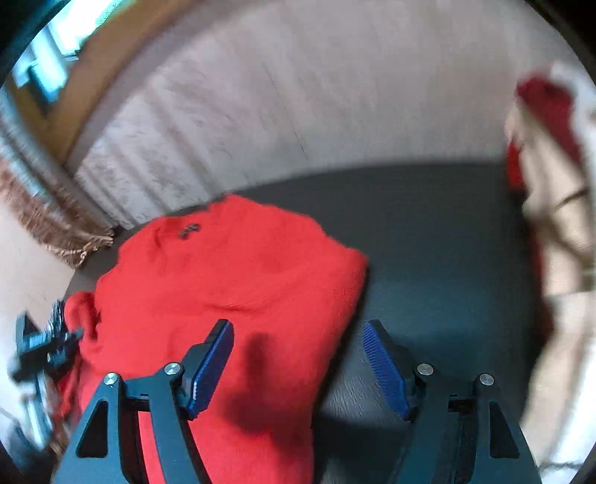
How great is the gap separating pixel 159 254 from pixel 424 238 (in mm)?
320

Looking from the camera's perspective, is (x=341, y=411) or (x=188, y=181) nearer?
(x=341, y=411)

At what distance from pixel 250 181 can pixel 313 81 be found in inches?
7.57

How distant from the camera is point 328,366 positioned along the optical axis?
0.139m

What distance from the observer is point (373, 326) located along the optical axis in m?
0.105

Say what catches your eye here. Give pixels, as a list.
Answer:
- fringed brown cloth (48, 227)

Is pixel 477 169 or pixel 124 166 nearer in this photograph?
pixel 477 169

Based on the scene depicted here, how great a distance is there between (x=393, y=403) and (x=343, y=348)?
8.4cm

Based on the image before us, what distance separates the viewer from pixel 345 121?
0.755 feet

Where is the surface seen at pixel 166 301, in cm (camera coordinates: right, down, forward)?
(-14.3, 4.7, 22.0)

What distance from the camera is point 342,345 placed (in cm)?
15.2

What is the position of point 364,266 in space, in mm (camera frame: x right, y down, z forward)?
(53, 5, 172)

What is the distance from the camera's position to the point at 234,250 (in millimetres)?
226

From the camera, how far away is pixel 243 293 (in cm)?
18.6

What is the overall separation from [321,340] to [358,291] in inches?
1.83

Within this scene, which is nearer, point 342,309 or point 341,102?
point 342,309

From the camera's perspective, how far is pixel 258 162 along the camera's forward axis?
1.040ft

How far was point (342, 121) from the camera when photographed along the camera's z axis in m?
0.231
